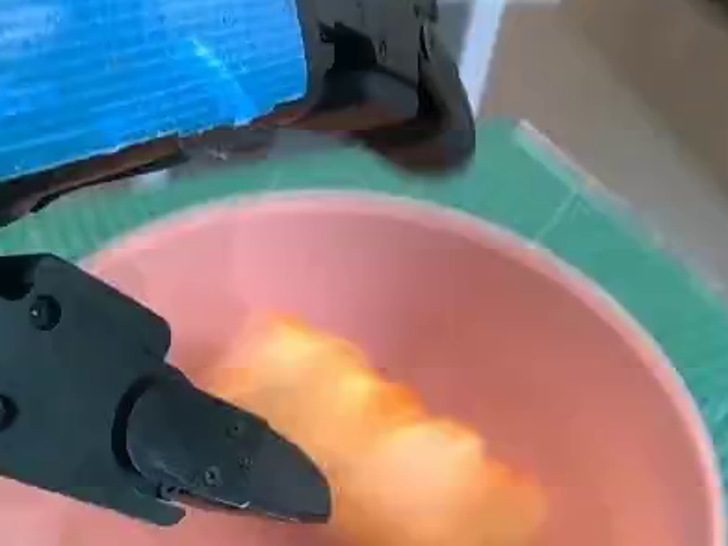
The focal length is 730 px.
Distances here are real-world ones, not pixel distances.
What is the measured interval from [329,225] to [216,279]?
44mm

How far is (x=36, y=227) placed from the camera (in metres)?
0.383

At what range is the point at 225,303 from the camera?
0.824ft

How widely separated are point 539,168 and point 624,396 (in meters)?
0.276

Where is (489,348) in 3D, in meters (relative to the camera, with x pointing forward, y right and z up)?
(0.259, 0.044, -0.027)

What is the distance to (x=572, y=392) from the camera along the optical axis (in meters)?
0.237

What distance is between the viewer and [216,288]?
0.248 meters

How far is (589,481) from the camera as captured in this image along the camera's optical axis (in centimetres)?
22.2

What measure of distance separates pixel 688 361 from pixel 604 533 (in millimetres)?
183

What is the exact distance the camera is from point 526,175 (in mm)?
467

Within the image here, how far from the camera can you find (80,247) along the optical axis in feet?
1.231

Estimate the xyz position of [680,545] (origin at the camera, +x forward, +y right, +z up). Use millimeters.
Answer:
(184, 80, -69)

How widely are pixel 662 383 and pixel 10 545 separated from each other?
177 mm

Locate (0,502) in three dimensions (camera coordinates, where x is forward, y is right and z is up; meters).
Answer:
(0.161, -0.084, -0.053)

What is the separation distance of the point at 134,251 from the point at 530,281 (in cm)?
13.0

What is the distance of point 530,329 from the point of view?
0.818 feet

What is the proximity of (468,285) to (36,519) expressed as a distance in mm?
157

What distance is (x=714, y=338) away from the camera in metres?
0.378
